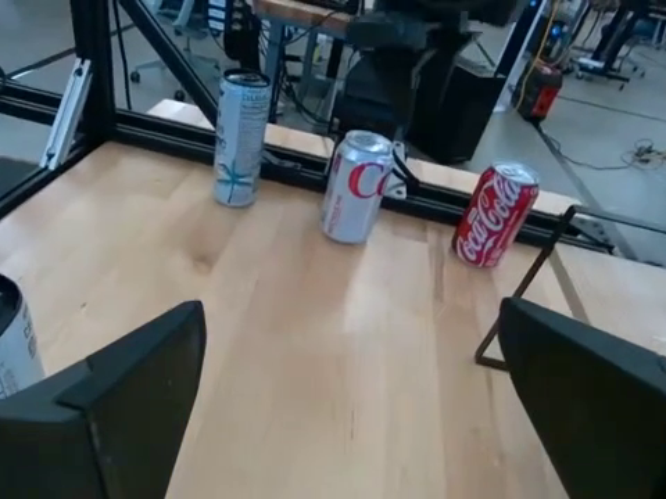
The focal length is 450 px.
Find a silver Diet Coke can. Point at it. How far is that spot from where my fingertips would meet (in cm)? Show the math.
Where the fingertips would meet: pixel (346, 323), depth ≈ 10.9 cm
Silver Diet Coke can: pixel (362, 164), depth ≈ 47.8 cm
Forward = object depth - fingertip depth = 47.8 - 10.9 = 36.9 cm
Right of the fingertips ≈ 5.3 cm
Down from the fingertips ≈ -10.7 cm
Total distance = √(forward² + right² + down²) = √(36.9² + 5.3² + (-10.7)²) = 38.8 cm
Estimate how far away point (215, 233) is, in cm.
51.8
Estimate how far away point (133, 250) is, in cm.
47.2
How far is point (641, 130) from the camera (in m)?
3.953
